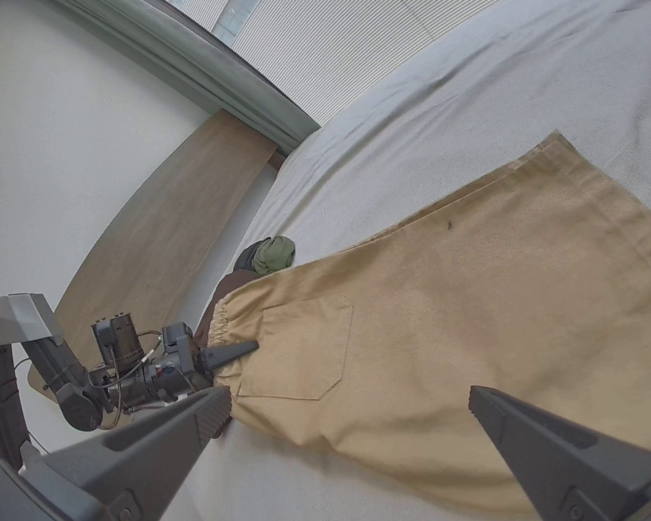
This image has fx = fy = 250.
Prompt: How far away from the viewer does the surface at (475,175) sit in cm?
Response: 24.7 cm

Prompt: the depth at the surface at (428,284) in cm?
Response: 22.3 cm

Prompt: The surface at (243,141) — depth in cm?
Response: 127.9 cm

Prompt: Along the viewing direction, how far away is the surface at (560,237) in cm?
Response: 14.1 cm

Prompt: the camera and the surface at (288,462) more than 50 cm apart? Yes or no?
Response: No

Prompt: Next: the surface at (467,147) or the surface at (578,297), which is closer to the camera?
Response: The surface at (578,297)

